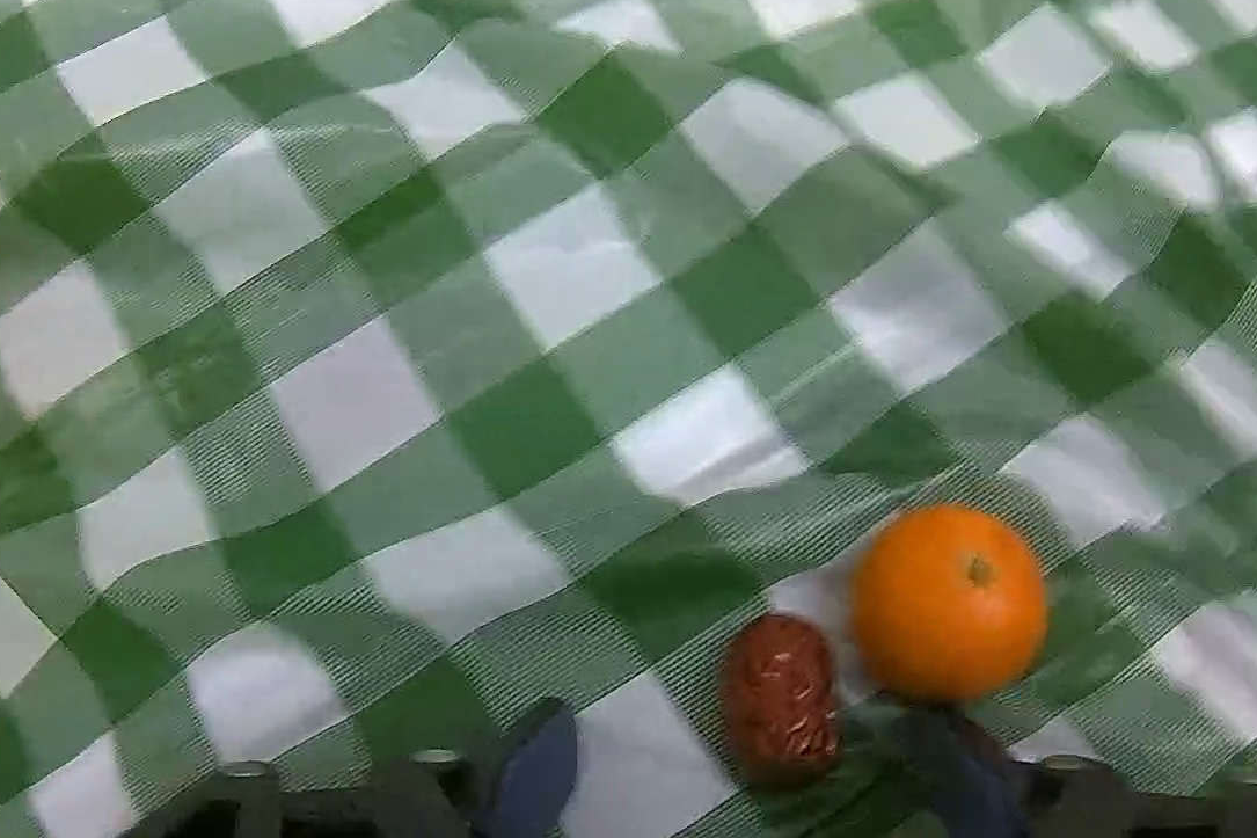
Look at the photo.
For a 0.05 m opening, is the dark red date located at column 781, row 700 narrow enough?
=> yes
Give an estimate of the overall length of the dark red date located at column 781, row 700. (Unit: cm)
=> 3.3 cm
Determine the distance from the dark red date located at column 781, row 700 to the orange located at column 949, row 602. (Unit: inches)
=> 1.4 in
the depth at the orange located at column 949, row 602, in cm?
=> 14.9 cm
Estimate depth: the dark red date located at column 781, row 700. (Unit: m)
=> 0.152 m
